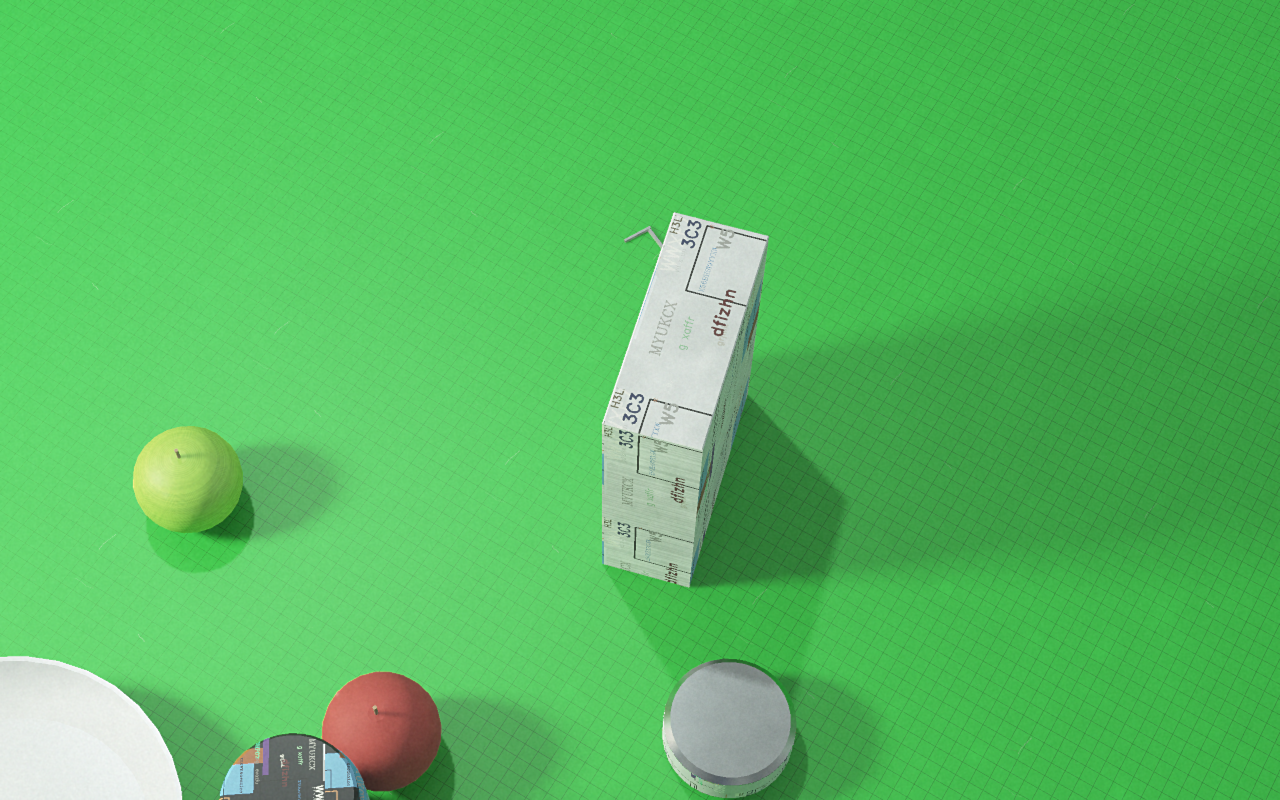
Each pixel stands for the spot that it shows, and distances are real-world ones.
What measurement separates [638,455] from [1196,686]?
42.1 cm

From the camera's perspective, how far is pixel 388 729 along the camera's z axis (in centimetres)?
121.4

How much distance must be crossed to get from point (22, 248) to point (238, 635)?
0.358m

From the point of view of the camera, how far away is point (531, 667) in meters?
1.307

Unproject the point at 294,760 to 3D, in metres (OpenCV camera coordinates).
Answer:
(-0.201, 0.209, 1.143)

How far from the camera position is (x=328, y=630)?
1.317 m

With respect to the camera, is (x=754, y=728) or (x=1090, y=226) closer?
(x=754, y=728)

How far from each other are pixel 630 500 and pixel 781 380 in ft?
0.711

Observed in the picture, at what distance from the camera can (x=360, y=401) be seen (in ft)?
4.594

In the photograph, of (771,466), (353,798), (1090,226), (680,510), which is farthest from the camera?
(1090,226)

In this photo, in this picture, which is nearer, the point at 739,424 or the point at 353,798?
the point at 353,798

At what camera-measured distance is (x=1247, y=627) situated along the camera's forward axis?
1.329 m

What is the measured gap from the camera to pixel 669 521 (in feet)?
4.111

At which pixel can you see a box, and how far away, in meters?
[680, 398], 1.171 meters

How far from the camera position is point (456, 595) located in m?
1.331

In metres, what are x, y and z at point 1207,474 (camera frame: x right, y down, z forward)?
(0.399, 0.052, 1.384)

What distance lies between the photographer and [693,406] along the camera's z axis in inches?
46.00

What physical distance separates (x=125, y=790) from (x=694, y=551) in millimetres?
396
